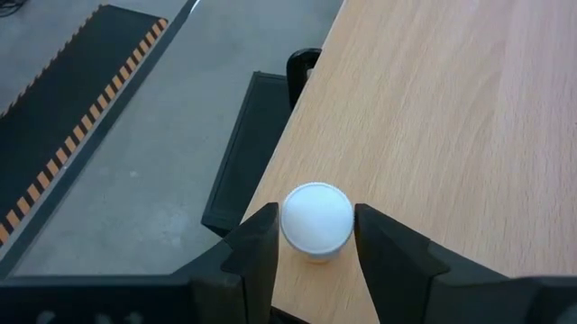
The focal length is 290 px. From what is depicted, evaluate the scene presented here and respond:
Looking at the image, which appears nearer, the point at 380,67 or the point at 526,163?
the point at 526,163

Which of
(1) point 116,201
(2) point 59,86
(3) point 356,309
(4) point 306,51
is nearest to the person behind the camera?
(3) point 356,309

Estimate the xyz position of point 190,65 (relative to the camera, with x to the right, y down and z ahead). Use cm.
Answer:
(-53.1, -52.7, 153.8)

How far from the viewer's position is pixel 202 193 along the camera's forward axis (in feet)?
4.110

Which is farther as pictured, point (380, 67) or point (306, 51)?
point (306, 51)

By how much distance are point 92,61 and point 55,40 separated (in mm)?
356

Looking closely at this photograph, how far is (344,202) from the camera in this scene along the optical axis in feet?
0.338

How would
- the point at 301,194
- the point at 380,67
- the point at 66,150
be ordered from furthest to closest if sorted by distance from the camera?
the point at 66,150, the point at 380,67, the point at 301,194

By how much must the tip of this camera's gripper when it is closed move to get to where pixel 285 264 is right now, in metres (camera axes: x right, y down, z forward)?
(-0.013, 0.034, 0.045)

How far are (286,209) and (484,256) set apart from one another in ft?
0.377

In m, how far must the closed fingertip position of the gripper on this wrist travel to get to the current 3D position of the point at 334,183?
0.064

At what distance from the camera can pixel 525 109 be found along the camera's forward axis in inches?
7.01

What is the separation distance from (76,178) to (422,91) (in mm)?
1585

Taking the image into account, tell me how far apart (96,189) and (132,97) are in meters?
0.497

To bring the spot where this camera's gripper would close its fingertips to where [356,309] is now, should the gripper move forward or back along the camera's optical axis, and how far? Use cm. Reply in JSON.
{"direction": "forward", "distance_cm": 3.4}

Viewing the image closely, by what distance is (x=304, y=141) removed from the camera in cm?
18.4

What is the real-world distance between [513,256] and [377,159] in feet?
0.275

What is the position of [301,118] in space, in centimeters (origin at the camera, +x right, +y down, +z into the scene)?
(0.7, -3.0, 19.1)

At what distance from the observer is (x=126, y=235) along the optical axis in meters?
1.214

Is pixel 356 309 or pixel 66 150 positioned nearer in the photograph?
pixel 356 309

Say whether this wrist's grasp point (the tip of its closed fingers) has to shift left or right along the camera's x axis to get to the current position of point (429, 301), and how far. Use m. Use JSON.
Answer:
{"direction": "right", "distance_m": 0.018}

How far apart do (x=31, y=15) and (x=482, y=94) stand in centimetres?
254.7

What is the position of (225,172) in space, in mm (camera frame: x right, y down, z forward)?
(-163, 19, 732)

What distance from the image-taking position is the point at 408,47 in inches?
8.04

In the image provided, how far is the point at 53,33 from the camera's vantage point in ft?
5.674

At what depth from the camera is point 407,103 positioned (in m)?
0.187

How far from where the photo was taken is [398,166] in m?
0.172
